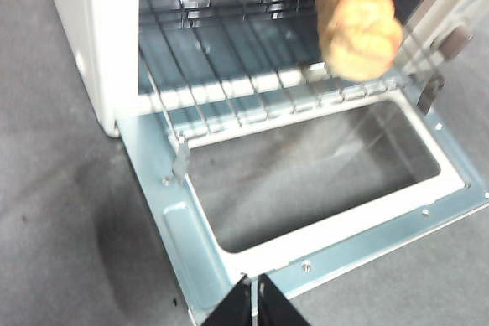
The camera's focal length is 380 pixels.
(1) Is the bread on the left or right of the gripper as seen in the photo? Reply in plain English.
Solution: For the bread, it's right.
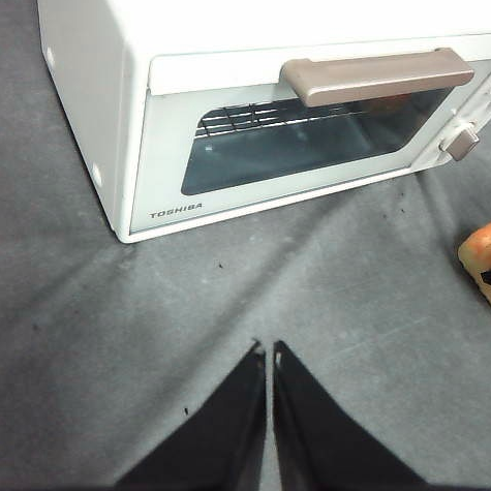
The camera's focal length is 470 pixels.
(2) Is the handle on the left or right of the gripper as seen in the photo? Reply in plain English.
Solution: For the handle, it's right.
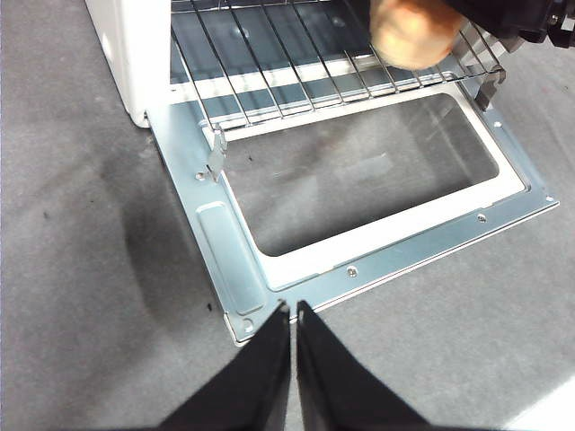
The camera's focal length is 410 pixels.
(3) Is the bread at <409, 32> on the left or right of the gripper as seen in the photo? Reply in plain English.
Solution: For the bread at <409, 32>, it's right.
